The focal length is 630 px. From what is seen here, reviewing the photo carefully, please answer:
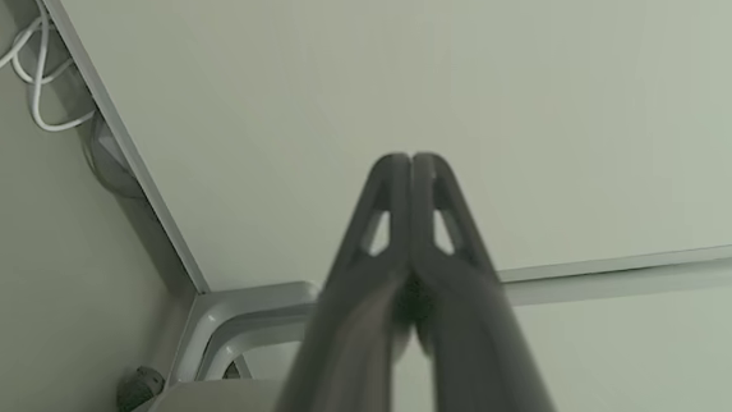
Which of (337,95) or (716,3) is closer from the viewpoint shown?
(716,3)

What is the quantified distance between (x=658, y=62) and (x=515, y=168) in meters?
0.221

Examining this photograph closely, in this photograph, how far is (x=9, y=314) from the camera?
0.728m

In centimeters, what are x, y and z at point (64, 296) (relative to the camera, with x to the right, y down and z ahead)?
(-36.6, 10.7, 81.6)

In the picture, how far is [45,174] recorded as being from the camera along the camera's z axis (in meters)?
0.799

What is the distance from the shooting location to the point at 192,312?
994 millimetres

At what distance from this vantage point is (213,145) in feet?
2.726

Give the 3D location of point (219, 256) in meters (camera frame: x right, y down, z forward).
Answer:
(-0.214, 0.071, 0.964)

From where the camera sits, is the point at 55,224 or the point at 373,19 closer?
the point at 373,19

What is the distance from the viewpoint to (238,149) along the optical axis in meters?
0.830

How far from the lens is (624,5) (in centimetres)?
64.7

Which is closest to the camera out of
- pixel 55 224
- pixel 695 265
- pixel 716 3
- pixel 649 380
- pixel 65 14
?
pixel 716 3

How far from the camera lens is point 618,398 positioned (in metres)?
1.074

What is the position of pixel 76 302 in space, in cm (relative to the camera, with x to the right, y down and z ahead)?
(-35.9, 11.7, 83.3)

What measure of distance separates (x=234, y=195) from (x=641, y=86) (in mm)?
550

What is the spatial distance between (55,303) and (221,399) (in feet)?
0.772

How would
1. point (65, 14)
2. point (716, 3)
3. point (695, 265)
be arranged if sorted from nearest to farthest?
1. point (716, 3)
2. point (65, 14)
3. point (695, 265)

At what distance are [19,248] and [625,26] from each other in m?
0.728

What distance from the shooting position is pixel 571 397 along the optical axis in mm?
1065

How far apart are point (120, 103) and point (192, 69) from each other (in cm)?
11.2

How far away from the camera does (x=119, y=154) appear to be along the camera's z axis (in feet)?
2.980

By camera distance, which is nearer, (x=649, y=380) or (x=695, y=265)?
(x=695, y=265)

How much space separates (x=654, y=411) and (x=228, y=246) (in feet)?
2.536
